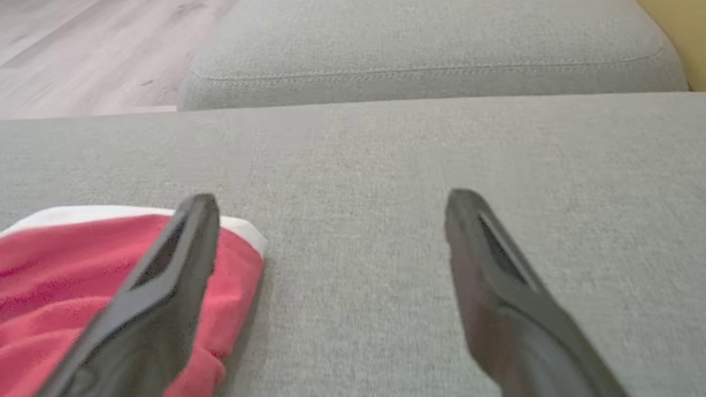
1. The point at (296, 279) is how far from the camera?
Depth: 10.6 inches.
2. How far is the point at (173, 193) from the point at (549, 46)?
I get 16.5 inches.
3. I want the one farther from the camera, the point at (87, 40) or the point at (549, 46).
The point at (87, 40) is the more distant one.
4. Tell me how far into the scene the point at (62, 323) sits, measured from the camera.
Around 8.4 inches.
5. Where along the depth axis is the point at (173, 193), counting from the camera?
About 13.1 inches from the camera.
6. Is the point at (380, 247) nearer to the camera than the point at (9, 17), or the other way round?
The point at (380, 247) sits closer.
